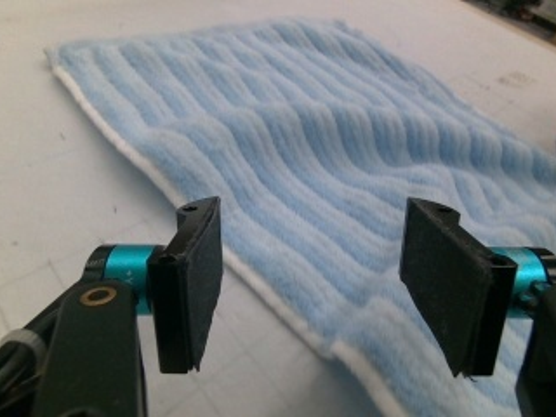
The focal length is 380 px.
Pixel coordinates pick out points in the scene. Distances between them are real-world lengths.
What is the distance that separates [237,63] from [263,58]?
0.074ft

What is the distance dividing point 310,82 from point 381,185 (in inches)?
3.77

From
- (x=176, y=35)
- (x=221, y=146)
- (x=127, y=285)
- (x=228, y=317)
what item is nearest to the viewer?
(x=127, y=285)

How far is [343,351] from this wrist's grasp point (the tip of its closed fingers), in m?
0.047

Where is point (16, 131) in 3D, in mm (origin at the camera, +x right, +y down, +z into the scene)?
(-130, -38, 185)

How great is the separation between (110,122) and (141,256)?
14.1cm

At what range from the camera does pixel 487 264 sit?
0.071 meters

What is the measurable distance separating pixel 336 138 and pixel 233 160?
61 millimetres

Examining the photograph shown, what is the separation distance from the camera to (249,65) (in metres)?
0.258

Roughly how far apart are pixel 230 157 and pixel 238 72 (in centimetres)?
8.6

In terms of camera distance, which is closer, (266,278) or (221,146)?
(266,278)

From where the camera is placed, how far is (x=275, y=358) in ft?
0.450

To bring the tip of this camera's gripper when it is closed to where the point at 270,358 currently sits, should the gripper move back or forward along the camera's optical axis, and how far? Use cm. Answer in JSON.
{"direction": "forward", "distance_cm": 2.3}

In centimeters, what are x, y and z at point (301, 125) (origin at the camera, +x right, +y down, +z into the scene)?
(1.3, -4.5, 20.4)

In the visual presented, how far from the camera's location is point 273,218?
0.178 metres

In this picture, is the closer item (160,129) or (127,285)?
(127,285)

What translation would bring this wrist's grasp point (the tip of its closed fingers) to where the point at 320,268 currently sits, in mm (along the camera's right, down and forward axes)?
(9, 18, 49)

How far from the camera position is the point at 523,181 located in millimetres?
236

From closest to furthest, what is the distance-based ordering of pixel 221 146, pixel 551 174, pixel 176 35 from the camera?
pixel 221 146 < pixel 551 174 < pixel 176 35

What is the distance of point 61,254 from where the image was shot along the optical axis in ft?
0.482

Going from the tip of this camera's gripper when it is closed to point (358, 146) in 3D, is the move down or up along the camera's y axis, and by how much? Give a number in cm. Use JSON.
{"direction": "up", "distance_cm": 4.2}

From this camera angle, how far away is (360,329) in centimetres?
13.2

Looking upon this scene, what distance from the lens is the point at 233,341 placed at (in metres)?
0.138

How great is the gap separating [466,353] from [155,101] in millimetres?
196

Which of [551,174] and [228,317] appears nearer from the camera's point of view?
[228,317]

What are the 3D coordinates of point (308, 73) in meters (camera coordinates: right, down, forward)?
(0.021, -0.095, 0.265)

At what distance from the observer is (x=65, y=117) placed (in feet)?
0.652
